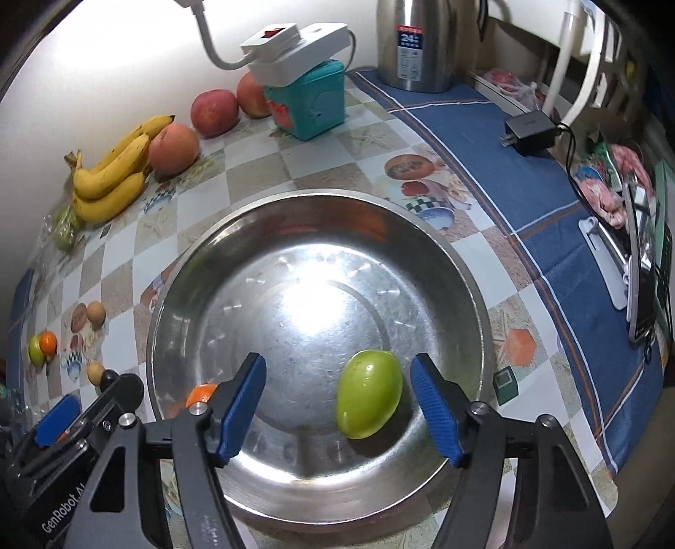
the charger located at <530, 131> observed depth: 0.205 m
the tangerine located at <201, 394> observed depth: 0.140 m
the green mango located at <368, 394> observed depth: 0.128 m
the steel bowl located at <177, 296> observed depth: 0.175 m
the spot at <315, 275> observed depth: 0.197 m
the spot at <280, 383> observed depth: 0.169 m
